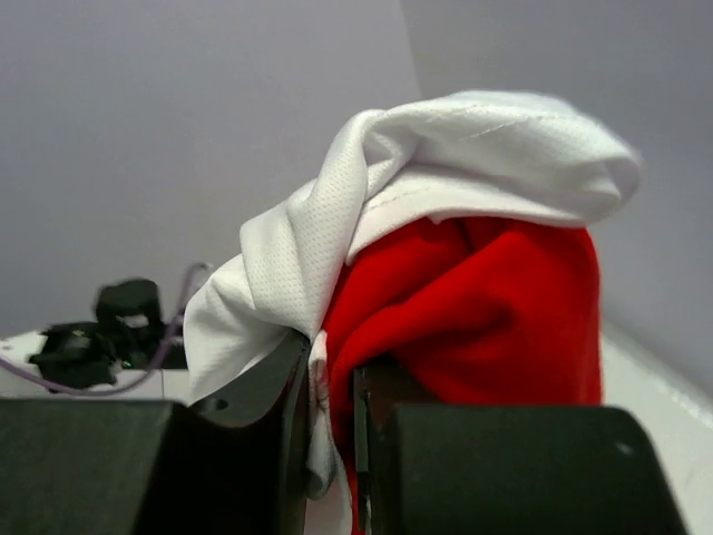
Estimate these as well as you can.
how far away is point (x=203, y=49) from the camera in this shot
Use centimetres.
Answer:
About 70.9 cm from the camera.
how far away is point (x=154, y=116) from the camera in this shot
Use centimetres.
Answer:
About 73.2 cm from the camera.
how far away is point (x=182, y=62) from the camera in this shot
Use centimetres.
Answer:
About 70.8 cm from the camera.
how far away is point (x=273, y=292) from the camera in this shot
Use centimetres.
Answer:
About 11.1 cm from the camera.
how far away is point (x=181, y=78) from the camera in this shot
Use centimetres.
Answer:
About 71.8 cm from the camera.
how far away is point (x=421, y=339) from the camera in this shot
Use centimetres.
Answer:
About 10.5 cm from the camera.
